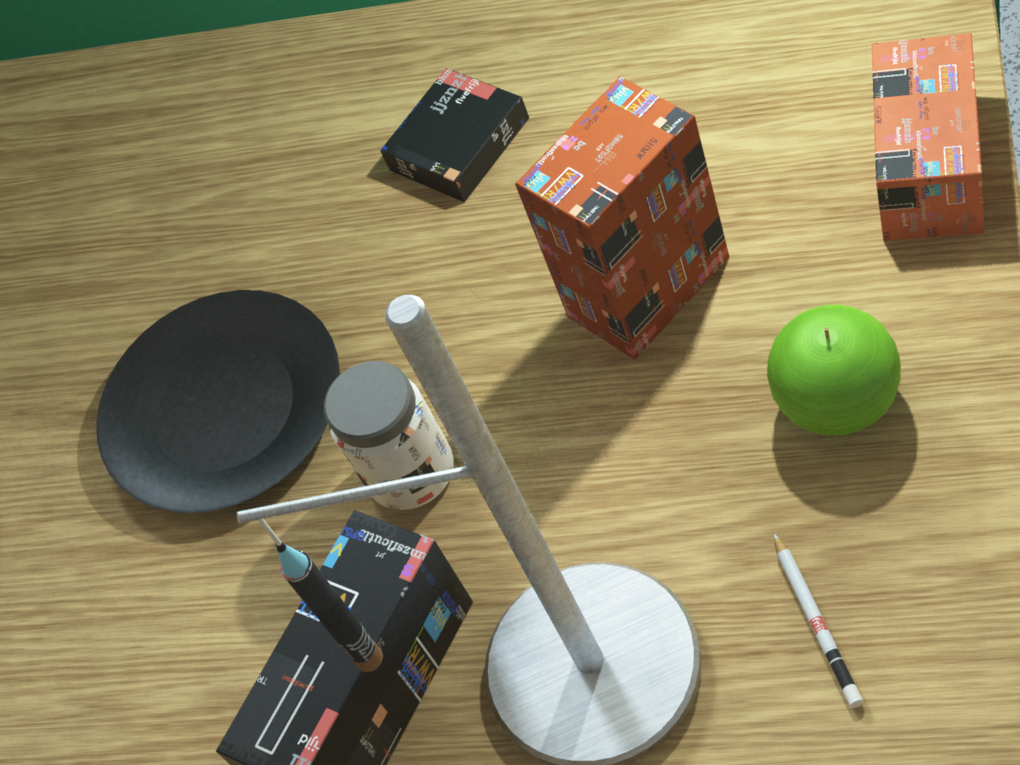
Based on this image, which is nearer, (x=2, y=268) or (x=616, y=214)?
(x=616, y=214)

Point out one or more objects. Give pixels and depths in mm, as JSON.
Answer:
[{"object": "box", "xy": [626, 215], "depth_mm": 1122}]

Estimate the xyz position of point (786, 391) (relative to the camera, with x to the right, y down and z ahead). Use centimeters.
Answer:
(17.3, 0.6, 111.7)

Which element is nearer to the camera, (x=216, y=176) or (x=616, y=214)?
(x=616, y=214)

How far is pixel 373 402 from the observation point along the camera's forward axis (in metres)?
1.137

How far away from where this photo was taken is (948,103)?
1.190m

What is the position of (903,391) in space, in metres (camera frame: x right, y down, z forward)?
(0.257, 0.006, 1.162)

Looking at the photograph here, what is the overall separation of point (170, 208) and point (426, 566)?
461 millimetres

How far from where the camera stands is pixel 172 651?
119.5 centimetres

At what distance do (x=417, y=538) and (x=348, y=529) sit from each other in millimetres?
47

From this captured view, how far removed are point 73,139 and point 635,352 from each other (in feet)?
1.784

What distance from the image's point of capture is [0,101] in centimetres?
151.9

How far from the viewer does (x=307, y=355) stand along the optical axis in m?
1.282

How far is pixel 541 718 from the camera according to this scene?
42.90 inches

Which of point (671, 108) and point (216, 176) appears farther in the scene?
point (216, 176)

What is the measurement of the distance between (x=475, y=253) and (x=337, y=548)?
30.0cm

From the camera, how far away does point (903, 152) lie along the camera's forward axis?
3.863 ft

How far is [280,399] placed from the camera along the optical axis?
1277 millimetres
